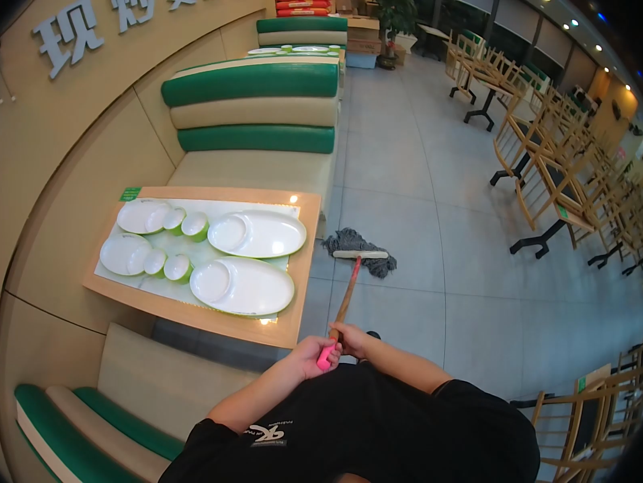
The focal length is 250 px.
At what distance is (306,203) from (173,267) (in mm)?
544

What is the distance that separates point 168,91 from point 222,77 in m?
0.384

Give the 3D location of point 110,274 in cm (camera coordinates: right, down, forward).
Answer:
(-86.9, 12.5, 73.3)

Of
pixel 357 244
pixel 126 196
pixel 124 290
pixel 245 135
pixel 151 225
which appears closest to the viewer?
pixel 124 290

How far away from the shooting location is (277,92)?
1.108 meters

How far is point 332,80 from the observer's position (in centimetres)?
103.9

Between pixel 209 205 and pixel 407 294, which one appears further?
pixel 407 294

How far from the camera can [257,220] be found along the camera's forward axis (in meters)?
0.850

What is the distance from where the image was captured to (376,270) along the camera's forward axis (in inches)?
59.75

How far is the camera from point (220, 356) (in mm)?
1280

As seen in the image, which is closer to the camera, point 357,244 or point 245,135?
point 245,135

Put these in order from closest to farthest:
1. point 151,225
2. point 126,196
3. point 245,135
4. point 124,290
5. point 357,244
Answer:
point 124,290, point 151,225, point 126,196, point 245,135, point 357,244

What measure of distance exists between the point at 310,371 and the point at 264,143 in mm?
1319

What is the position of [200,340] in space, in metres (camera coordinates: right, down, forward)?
(-0.701, 0.574, 1.221)

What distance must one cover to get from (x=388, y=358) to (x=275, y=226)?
57.1cm

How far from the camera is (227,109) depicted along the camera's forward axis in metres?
1.178

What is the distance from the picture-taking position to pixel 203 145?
1.387 metres

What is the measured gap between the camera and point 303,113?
118.2 centimetres

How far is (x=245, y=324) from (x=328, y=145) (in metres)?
1.094

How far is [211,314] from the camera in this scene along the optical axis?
0.724 m

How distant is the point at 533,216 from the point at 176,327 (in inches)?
93.26

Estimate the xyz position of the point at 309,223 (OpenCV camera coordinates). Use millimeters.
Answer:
(-43, -63, 871)

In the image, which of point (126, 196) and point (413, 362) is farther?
point (126, 196)
